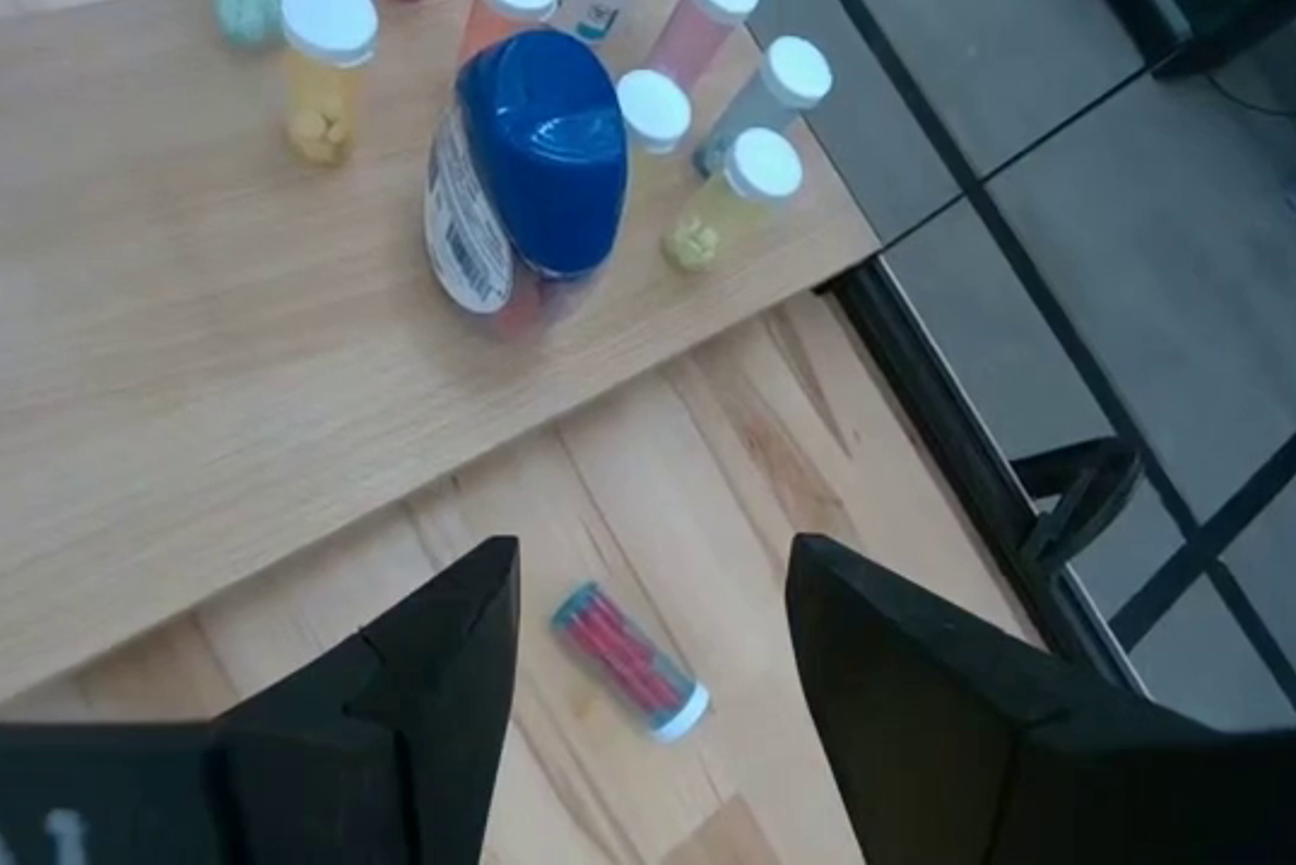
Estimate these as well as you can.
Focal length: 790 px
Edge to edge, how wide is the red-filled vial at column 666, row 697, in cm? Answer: Roughly 2.4 centimetres.
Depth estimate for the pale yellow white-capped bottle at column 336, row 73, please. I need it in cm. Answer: Depth: 22.9 centimetres.
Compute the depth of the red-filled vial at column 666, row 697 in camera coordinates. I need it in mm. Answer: Around 291 millimetres.
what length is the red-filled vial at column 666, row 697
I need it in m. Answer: 0.064 metres or so.
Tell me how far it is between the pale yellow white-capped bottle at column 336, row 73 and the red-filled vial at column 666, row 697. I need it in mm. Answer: Close to 236 millimetres.
